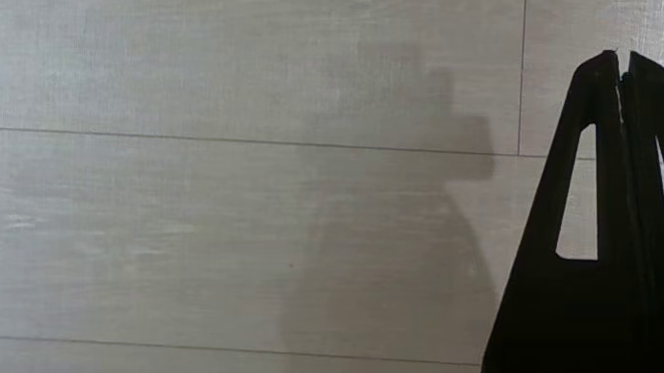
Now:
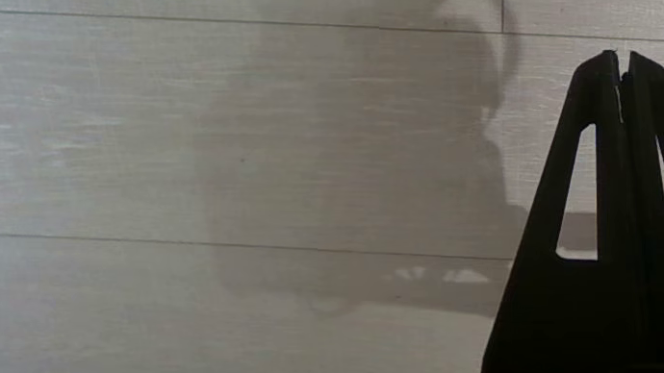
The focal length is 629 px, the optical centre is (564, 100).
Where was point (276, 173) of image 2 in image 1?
[318, 278]
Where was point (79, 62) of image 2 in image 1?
[176, 177]
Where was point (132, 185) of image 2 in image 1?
[189, 289]
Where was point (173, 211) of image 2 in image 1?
[219, 316]
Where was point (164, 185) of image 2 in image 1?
[217, 289]
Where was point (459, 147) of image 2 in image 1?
[477, 254]
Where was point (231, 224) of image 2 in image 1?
[268, 329]
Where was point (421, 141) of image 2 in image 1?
[445, 248]
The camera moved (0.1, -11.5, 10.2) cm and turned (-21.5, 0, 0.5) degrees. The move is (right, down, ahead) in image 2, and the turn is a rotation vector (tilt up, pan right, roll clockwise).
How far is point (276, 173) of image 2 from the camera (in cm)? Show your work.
In image 1: (318, 278)
Lens distortion: small
Without the rotation = (318, 278) rotated by (21.5, 0, -0.5) degrees = (327, 39)
Parallax in y = 39 - 173 = -134 px
Pixels from centre = 39 - 100 = -61 px
Depth = (focal length * move down - pixels from centre * move ahead) / parallax = (629 * (-11.5) - (-61) * 10.2) / (-134) = (-7233.5 - (-622.2)) / (-134) = -6611.3 / (-134) = 49.3 cm
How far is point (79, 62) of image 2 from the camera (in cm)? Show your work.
In image 1: (176, 177)
Lens distortion: small
Without the rotation = (176, 177) rotated by (21.5, 0, -0.5) degrees = (166, -59)
Parallax in y = -59 - 62 = -121 px
Pixels from centre = -59 - 100 = -159 px
Depth = (focal length * move down - pixels from centre * move ahead) / parallax = (629 * (-11.5) - (-159) * 10.2) / (-121) = (-7233.5 - (-1621.8)) / (-121) = -5611.7 / (-121) = 46.4 cm
